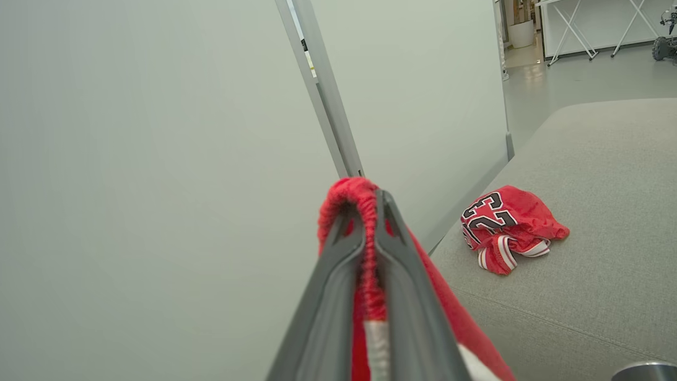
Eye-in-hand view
Query: camera to pixel <297, 116> distance pls
Roughly is fine. Tell me briefly.
Result: Pixel <297, 116> sits about 0.69 metres away.
Query: camera to pixel <570, 57> distance pls
Roughly is fine. Tell me briefly.
Result: Pixel <570, 57> sits about 3.46 metres away.
Query: camera to pixel <161, 26> distance pls
Roughly is fine. Tell me briefly.
Result: Pixel <161, 26> sits about 0.49 metres away.
Query: camera to pixel <539, 148> distance pls
Roughly is fine. Tell me briefly.
Result: Pixel <539, 148> sits about 0.88 metres away.
Query: camera to pixel <507, 306> distance pls
Roughly is fine. Tell me briefly.
Result: Pixel <507, 306> sits about 0.50 metres away.
Query: camera to pixel <259, 184> distance pls
Roughly is fine. Tell me briefly.
Result: Pixel <259, 184> sits about 0.64 metres away.
Query: How much distance separates the camera from pixel <412, 84>? Roughly is fine. Tell me briefly.
Result: 0.93 metres or so.
Query: I want to know how far pixel <297, 116> is from pixel <259, 184>. Roughly is fine. Tell me briefly.
Result: Approximately 0.18 metres.
